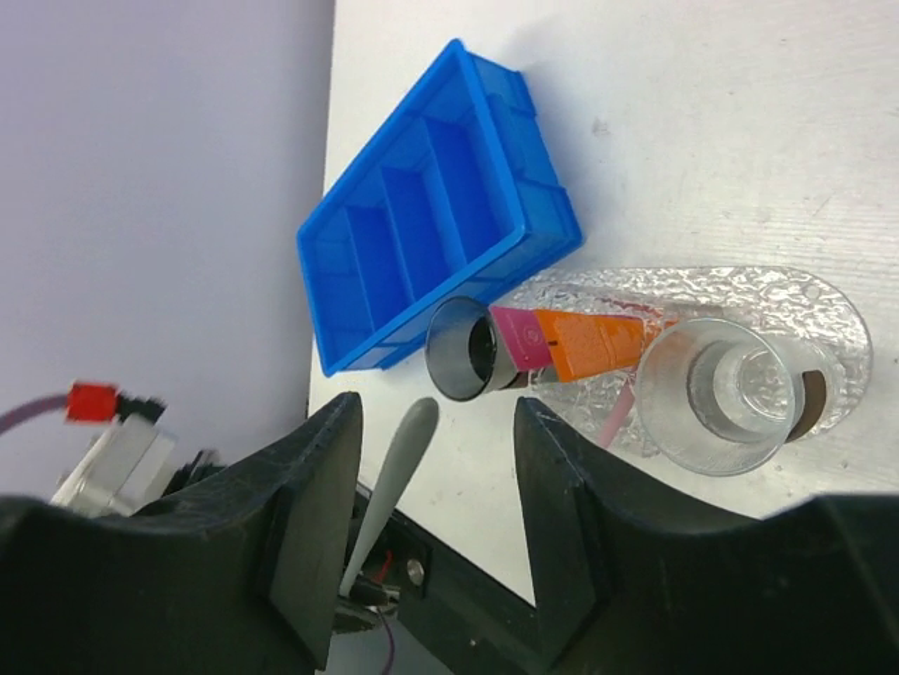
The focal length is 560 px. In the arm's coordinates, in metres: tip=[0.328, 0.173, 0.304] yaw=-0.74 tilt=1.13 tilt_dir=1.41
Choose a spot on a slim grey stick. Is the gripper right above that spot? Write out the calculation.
Slim grey stick: at (413, 435)
Where the gripper would land: (808, 362)
Gap right in the image ≈ -0.059 m
Gap up in the image ≈ -0.021 m
Image right, in the arm's axes = (cos(yaw), sin(yaw)) = (cos(-0.74), sin(-0.74)) = (0.738, -0.674)
Image up, in the arm's axes = (-sin(yaw), cos(yaw)) = (0.674, 0.738)
Move = gap right × image right + gap up × image up = -0.059 × (0.738, -0.674) + (-0.021) × (0.674, 0.738) = (-0.058, 0.024) m
New position = tip + move = (0.328, 0.173) + (-0.058, 0.024) = (0.270, 0.197) m
Length of the move = √((-0.058)² + 0.024²) = 0.063 m
Lined up (within 0.02 m)? 0.063 ≥ 0.02, so no
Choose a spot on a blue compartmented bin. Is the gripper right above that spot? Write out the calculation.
Blue compartmented bin: at (451, 204)
Where the gripper would land: (808, 362)
Gap right in the image ≈ -0.277 m
Gap up in the image ≈ 0.137 m
Image right, in the arm's axes = (cos(yaw), sin(yaw)) = (cos(-0.74), sin(-0.74)) = (0.738, -0.674)
Image up, in the arm's axes = (-sin(yaw), cos(yaw)) = (0.674, 0.738)
Move = gap right × image right + gap up × image up = -0.277 × (0.738, -0.674) + 0.137 × (0.674, 0.738) = (-0.112, 0.288) m
New position = tip + move = (0.328, 0.173) + (-0.112, 0.288) = (0.216, 0.461) m
Length of the move = √((-0.112)² + 0.288²) = 0.309 m
Lined up (within 0.02 m)? 0.309 ≥ 0.02, so no
